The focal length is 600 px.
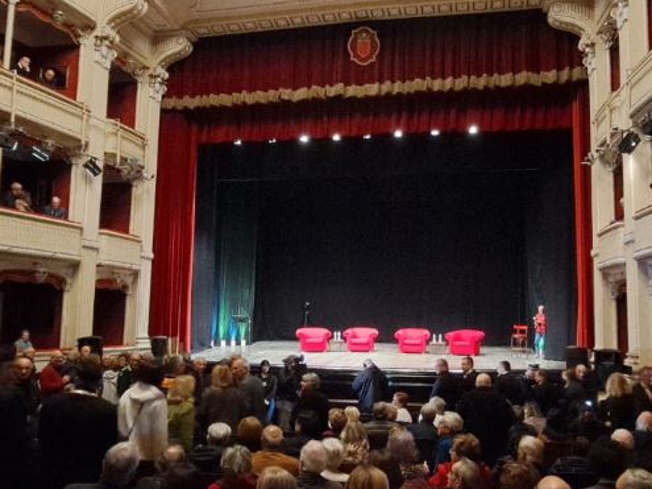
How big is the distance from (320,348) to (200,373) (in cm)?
705

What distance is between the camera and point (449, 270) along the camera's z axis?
54.3 feet

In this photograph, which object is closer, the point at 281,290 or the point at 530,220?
the point at 530,220

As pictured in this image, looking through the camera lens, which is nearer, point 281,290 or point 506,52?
point 506,52

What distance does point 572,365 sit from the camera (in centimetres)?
935

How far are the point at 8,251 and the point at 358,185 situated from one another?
9.84 m

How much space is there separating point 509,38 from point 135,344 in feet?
32.2

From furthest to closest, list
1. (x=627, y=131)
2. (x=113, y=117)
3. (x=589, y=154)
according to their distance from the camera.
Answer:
(x=113, y=117), (x=589, y=154), (x=627, y=131)

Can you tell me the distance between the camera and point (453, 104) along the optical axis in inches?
476

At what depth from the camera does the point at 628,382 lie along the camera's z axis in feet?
18.2

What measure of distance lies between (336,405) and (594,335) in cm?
489

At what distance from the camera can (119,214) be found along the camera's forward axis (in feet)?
43.1

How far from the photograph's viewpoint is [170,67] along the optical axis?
13716 millimetres

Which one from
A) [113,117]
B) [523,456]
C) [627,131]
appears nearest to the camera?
[523,456]

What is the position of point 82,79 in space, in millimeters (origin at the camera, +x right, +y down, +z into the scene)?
(-4647, -3138, 11604)

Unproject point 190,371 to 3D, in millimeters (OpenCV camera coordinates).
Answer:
(-1446, 1356, 6380)

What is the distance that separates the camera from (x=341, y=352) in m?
14.1

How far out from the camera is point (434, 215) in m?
16.8

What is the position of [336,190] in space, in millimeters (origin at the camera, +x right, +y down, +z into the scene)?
(321, -1566, 17450)

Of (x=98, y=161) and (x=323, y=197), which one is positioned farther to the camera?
(x=323, y=197)

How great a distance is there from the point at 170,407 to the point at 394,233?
42.6 ft

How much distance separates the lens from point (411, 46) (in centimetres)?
1222

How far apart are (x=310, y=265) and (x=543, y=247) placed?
6.78 metres
